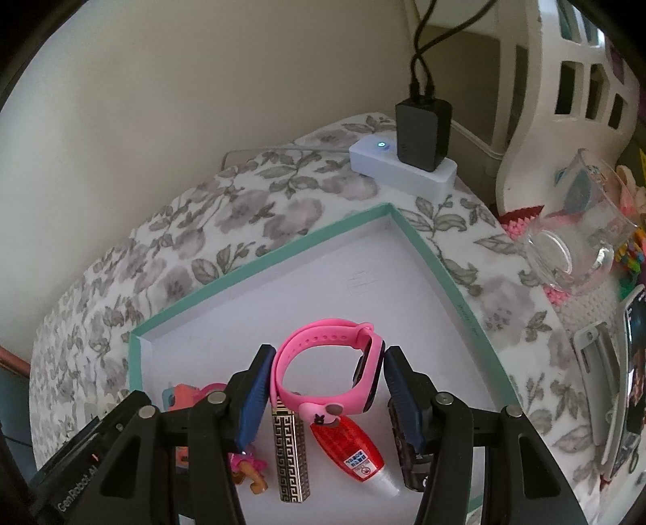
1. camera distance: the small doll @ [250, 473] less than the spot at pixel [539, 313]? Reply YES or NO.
YES.
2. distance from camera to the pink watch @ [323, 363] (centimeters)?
In this image, the depth of the pink watch @ [323, 363] is roughly 17.5 cm.
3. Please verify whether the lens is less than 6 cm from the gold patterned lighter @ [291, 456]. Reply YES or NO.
NO.
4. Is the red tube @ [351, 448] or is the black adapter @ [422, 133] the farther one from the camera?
Between the red tube @ [351, 448] and the black adapter @ [422, 133], the more distant from the lens is the black adapter.
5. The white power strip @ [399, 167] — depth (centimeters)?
From the viewpoint of this photo, the white power strip @ [399, 167] is 21.8 cm away.
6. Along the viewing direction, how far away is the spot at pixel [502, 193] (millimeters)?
Relative to the camera, the spot at pixel [502, 193] sits at a depth of 195 mm.
